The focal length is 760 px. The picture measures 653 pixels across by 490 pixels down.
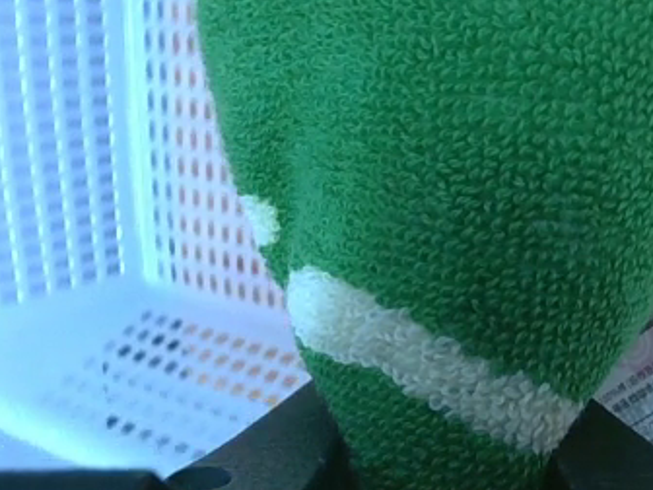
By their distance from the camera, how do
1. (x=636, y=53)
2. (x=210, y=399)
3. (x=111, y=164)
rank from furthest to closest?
(x=111, y=164) > (x=210, y=399) > (x=636, y=53)

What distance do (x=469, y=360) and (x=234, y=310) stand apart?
365 mm

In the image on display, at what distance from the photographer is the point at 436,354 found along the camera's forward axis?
73mm

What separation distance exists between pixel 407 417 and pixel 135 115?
381mm

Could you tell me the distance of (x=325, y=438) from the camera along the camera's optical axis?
89 millimetres

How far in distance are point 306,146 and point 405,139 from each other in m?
0.01

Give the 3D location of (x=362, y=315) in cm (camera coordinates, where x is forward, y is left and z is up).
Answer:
(7.5, -0.4, -0.7)

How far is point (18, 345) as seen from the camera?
415 millimetres

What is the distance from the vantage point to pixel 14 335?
415 mm

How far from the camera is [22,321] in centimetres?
41.8

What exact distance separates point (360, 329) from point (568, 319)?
0.068ft

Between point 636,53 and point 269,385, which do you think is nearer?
point 636,53

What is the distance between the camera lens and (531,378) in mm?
74

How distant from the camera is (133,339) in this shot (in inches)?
16.88

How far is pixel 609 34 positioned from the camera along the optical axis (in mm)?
66

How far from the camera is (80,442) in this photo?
37.0 centimetres

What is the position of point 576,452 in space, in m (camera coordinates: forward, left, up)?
(0.081, -0.027, -0.023)

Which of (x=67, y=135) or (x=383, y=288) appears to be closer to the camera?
(x=383, y=288)

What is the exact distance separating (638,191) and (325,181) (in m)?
0.03

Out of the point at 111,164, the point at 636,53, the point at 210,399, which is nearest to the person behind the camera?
the point at 636,53

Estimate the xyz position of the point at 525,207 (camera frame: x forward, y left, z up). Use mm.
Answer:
(69, -19, 4)

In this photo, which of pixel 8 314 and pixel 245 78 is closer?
pixel 245 78

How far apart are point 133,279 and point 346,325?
396mm
